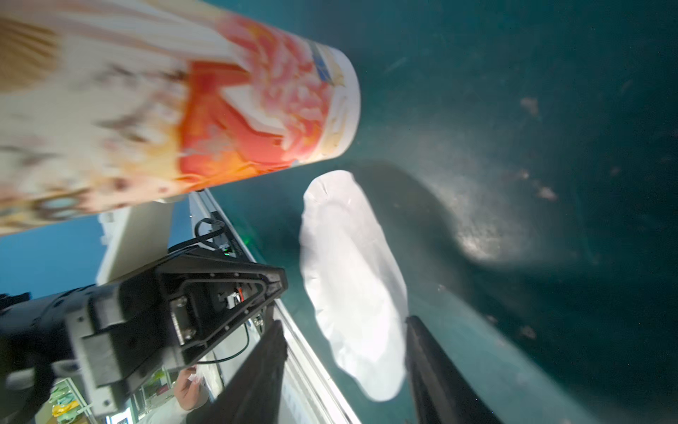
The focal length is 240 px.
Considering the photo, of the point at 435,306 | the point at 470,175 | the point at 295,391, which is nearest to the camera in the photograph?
the point at 470,175

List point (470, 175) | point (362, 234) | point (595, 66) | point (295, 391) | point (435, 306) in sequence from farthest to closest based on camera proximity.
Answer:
point (295, 391), point (362, 234), point (435, 306), point (470, 175), point (595, 66)

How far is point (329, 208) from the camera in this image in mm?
157

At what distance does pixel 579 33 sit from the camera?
67 mm

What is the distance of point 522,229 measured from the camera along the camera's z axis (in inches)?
3.34

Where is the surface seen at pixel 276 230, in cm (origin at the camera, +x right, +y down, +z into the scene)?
(-5.9, 2.2, 22.8)

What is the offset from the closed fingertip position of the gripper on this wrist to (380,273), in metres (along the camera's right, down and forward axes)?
(0.023, -0.015, 0.037)

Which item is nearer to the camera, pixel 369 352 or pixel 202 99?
pixel 202 99

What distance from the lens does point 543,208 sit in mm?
79

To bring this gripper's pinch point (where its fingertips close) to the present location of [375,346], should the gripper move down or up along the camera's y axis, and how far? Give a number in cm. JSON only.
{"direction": "down", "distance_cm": 3.0}

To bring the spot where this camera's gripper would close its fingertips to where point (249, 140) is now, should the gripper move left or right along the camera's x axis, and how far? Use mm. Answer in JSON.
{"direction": "left", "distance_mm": 34}

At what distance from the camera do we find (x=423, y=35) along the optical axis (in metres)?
0.098

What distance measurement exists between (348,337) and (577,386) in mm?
116

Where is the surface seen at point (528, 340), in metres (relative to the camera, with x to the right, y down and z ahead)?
(0.071, 0.047, 0.089)

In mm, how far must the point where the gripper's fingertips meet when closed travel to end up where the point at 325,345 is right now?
119

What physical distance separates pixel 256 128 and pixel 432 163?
0.075 metres

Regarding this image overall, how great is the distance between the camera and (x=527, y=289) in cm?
8.7

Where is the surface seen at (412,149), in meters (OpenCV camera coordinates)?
(0.035, -0.024, 0.111)

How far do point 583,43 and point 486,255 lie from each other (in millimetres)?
68

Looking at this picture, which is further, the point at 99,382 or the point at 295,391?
the point at 295,391

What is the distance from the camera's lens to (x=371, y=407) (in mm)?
166

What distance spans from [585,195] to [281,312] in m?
0.252

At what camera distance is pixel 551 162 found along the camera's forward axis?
3.00 inches

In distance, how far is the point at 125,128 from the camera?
6.2 cm

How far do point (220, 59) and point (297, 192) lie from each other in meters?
0.118

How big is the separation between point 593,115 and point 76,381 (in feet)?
0.775

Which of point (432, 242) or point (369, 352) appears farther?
point (369, 352)
